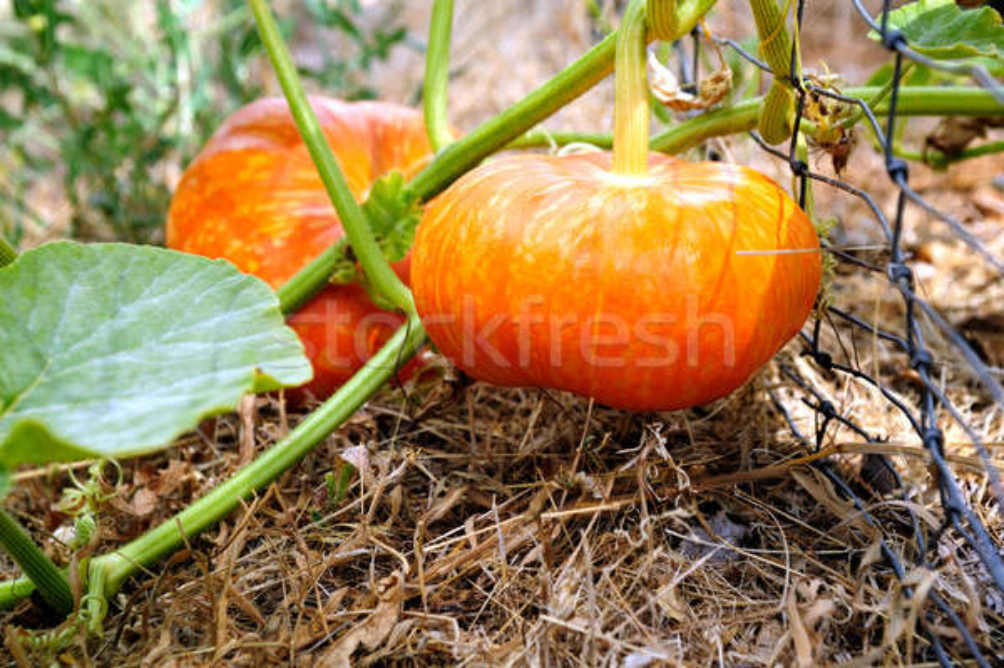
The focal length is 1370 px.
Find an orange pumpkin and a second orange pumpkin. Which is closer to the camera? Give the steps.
Orange pumpkin: at (613, 278), depth ≈ 62.1 cm
Second orange pumpkin: at (295, 211), depth ≈ 82.4 cm
Compare the depths: 62.1 < 82.4
Closer: orange pumpkin
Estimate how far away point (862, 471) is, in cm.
70.3
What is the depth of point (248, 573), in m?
0.657
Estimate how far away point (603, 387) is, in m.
0.645
